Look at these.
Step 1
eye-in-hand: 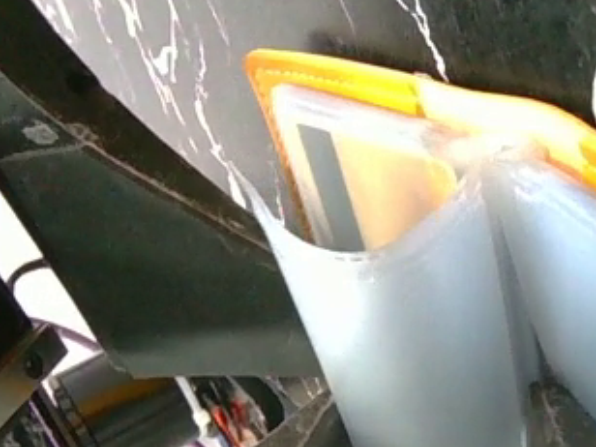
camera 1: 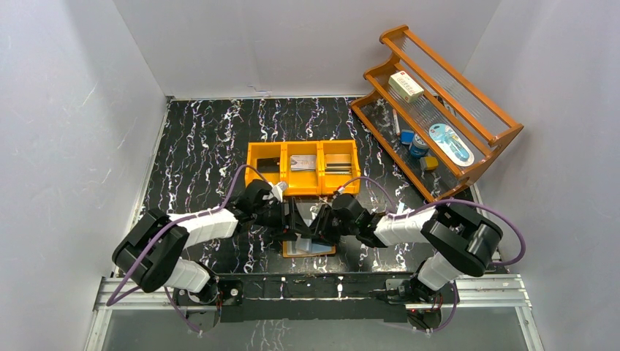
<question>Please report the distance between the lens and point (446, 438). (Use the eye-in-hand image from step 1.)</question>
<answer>~12.2 cm</answer>
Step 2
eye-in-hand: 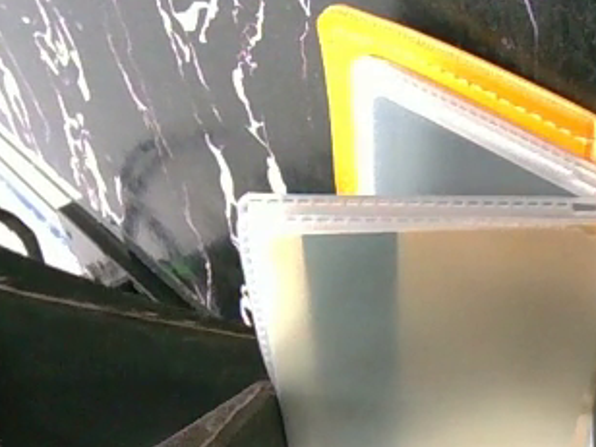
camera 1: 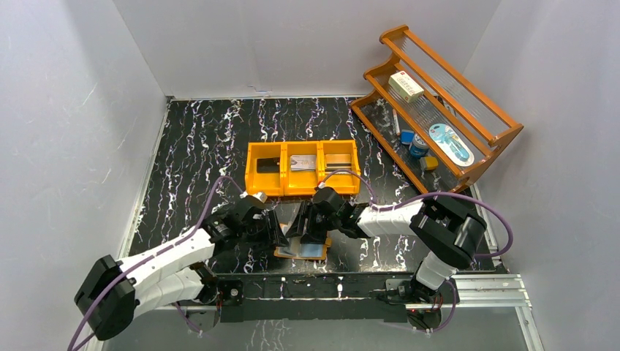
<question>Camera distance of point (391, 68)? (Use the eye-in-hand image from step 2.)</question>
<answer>~14.3 cm</answer>
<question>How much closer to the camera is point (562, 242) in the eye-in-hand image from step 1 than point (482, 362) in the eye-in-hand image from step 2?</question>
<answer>2.4 cm</answer>
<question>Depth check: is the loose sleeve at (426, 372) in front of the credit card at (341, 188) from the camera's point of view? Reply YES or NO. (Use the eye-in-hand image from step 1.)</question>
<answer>YES</answer>
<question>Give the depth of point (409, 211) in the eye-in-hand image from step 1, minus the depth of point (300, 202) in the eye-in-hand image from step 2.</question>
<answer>2.2 cm</answer>
